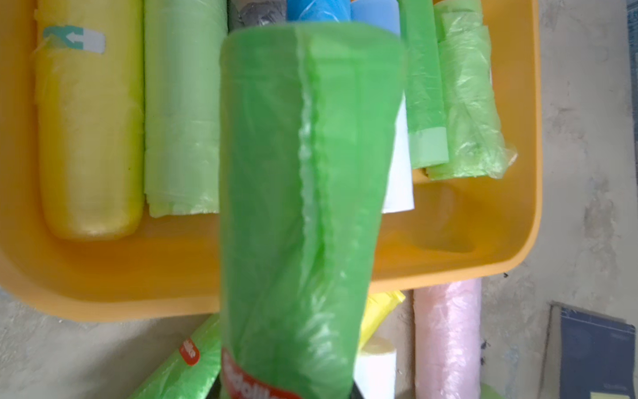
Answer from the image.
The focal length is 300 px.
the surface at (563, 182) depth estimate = 40.7 centimetres
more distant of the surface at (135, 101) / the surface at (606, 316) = the surface at (606, 316)
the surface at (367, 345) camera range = 22.3 centimetres
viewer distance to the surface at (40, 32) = 12.7 centimetres
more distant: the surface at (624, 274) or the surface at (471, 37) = the surface at (624, 274)
